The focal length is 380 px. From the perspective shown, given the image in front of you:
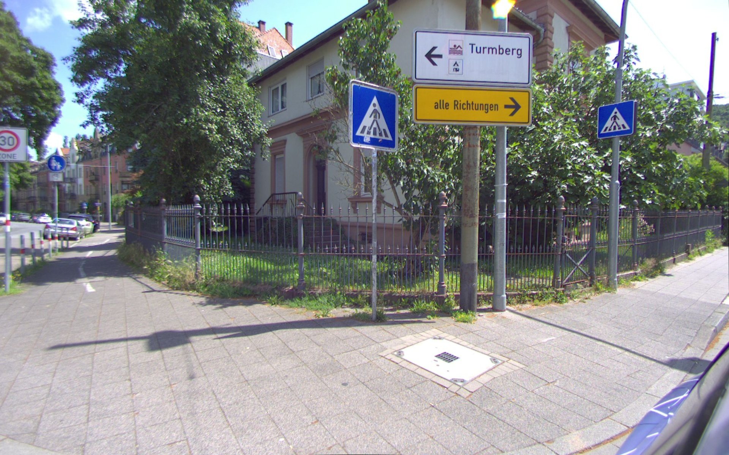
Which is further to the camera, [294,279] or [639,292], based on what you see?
[639,292]

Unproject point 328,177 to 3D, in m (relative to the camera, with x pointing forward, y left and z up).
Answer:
(13.79, 1.13, 1.61)

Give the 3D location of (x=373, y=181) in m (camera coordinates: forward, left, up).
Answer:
(8.09, -0.31, 0.86)

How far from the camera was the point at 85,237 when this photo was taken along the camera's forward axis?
23800mm

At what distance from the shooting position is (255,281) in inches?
250

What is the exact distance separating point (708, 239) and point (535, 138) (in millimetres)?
10177

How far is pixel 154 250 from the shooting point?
870 cm

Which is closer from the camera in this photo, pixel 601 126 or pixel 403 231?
pixel 403 231

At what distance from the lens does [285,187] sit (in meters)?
16.3

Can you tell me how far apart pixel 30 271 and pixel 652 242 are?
14773 millimetres

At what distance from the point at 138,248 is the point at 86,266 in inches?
50.1

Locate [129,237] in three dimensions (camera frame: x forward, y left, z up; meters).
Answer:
(11.60, 7.09, -0.43)

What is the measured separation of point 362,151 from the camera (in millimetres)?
7464

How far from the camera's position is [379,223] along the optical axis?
11654 mm

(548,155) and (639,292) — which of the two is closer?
(639,292)

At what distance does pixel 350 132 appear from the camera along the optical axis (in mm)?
4745

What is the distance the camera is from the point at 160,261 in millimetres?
8231

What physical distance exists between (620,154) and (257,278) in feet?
29.9

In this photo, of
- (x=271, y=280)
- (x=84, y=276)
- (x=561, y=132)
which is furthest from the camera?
(x=561, y=132)

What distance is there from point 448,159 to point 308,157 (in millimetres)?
9025

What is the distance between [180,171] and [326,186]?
5.05 meters

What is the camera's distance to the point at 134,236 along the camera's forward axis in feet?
35.8

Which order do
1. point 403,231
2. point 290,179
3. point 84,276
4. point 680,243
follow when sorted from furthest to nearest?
point 290,179, point 680,243, point 84,276, point 403,231
